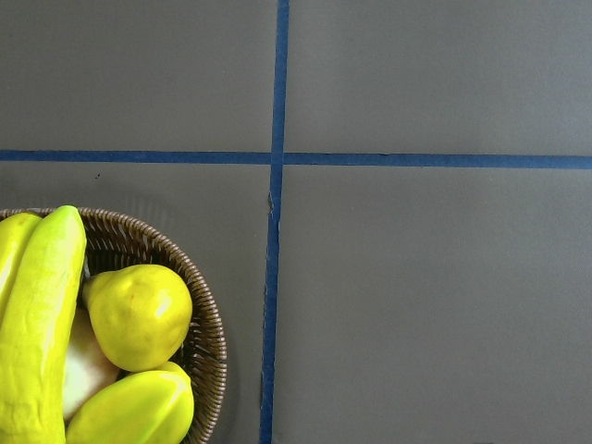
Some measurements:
Input: What's the camera's distance to the yellow-green pear, in centimetres? A rough figure will do. Tell me briefly.
Output: Looks like 28 cm.
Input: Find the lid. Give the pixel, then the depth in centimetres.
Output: This photo doesn't show any lid.
